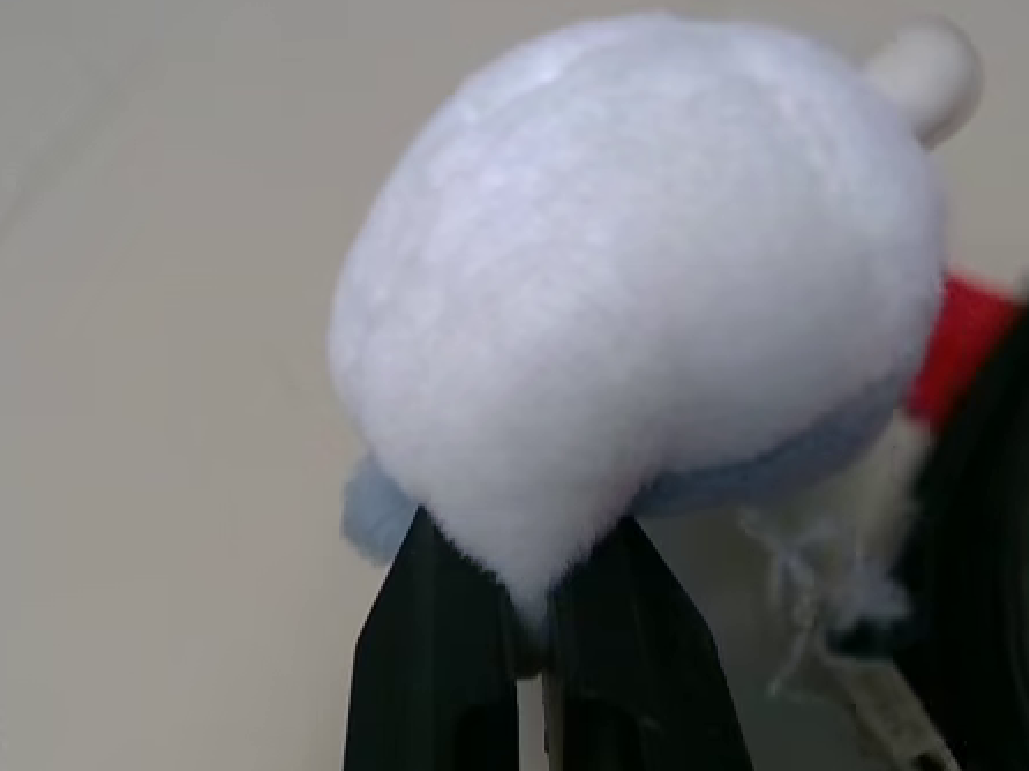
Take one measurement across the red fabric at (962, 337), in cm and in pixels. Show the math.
Real span ~ 2.7 cm
Edge pixels: (921, 420), (987, 288)
Apparent span = sqrt((987 - 921)**2 + (420 - 288)**2) = 148 px
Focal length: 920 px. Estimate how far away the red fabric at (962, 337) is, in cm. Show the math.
Distance from the camera = focal length * real span / apparent span = 920 * 2.7 / 148 = 16.8 cm
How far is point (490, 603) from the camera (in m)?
0.09
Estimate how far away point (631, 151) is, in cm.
9.2
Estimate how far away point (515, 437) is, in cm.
9.2
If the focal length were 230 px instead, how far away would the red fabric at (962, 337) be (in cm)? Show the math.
Distance from the camera = focal length * real span / apparent span = 230 * 2.7 / 148 = 4.2 cm
